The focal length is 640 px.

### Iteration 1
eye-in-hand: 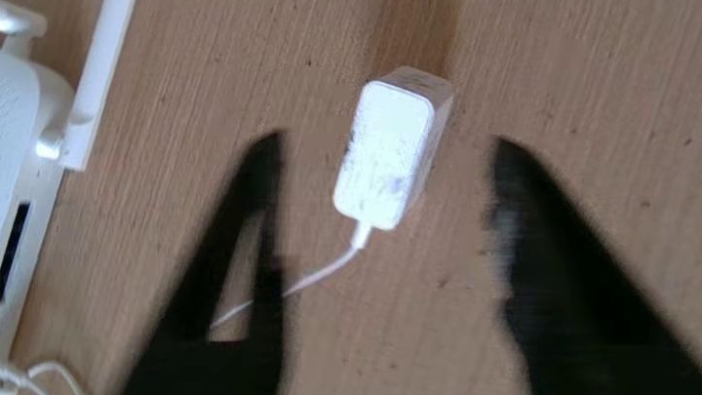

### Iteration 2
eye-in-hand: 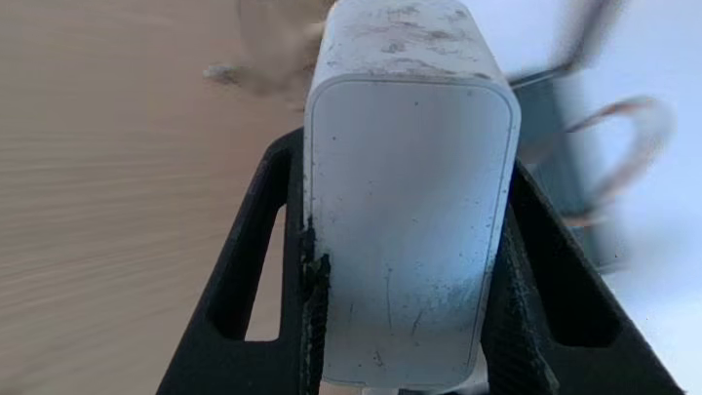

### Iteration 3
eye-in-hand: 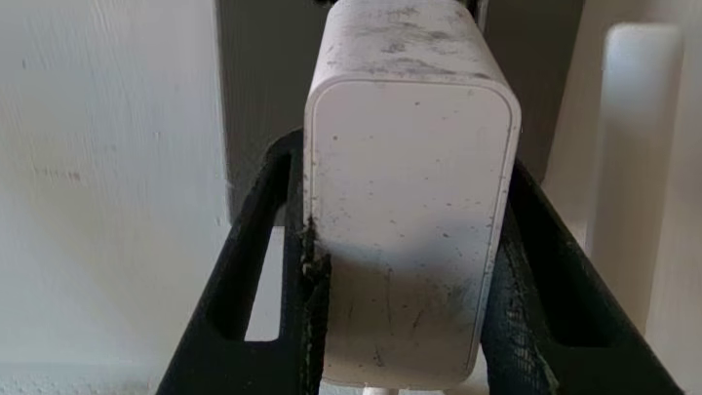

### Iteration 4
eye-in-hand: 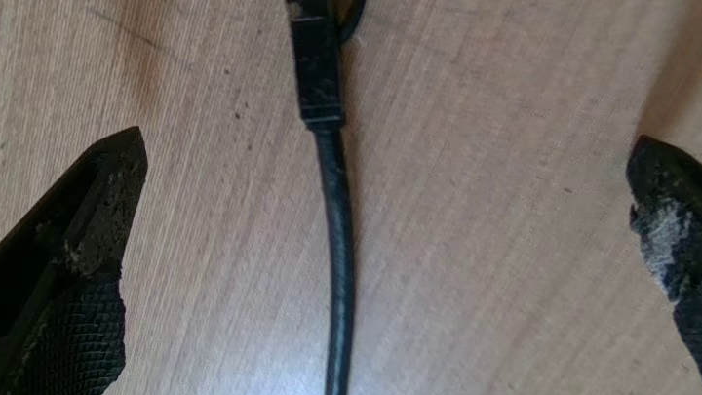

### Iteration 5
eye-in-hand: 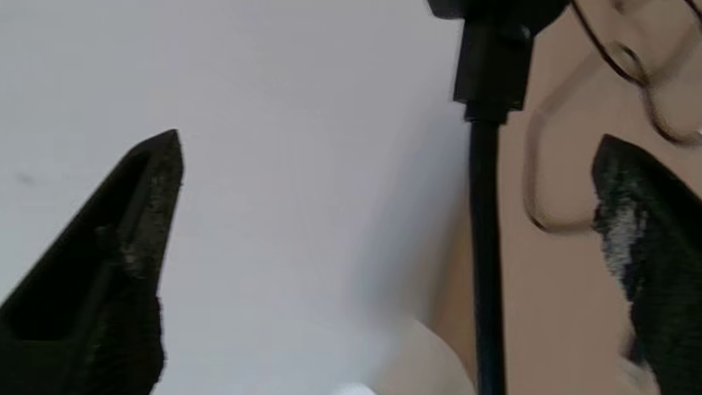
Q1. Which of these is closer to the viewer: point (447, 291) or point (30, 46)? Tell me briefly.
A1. point (30, 46)

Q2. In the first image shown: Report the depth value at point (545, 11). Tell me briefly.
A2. It's roughly 277 millimetres from the lens.

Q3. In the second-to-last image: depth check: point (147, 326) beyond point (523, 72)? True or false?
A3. True

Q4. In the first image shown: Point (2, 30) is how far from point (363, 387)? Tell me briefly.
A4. Around 245 millimetres, point to point.

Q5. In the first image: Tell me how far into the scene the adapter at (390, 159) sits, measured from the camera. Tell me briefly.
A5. The camera is 227 millimetres from the adapter at (390, 159).

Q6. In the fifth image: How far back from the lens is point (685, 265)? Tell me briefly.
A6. The camera is 88 millimetres from point (685, 265).

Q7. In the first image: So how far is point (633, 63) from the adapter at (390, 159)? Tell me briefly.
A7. I'd say 122 millimetres.

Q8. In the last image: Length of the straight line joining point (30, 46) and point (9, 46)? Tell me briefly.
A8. Around 13 millimetres, point to point.

